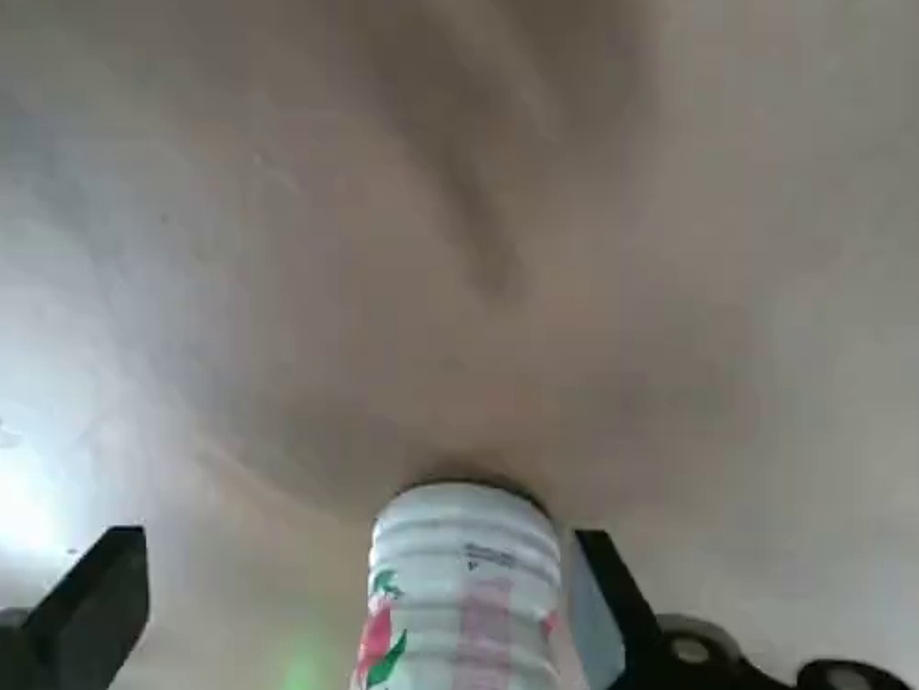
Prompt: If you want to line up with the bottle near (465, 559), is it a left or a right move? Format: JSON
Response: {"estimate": "right"}

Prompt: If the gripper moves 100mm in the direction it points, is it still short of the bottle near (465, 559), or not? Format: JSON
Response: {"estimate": false}

